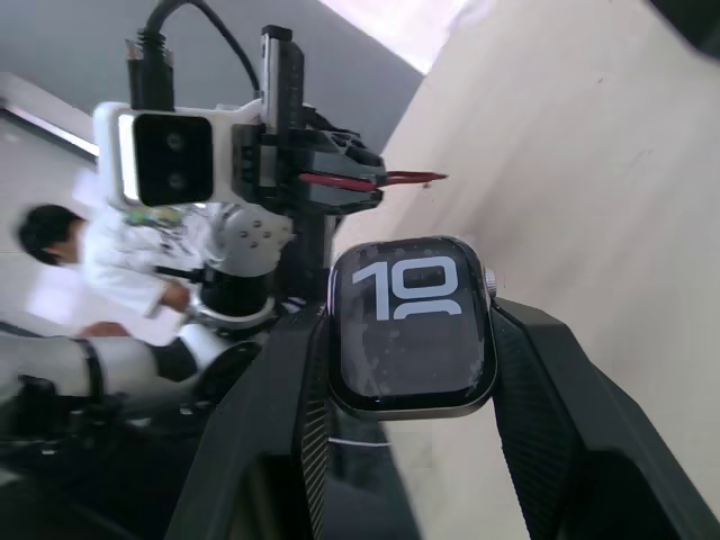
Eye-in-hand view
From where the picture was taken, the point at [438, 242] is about 10.0 centimeters away.
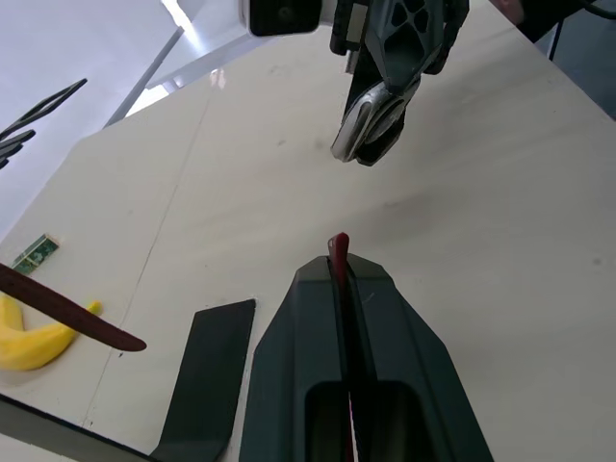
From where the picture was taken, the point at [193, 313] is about 31.4 centimeters away.
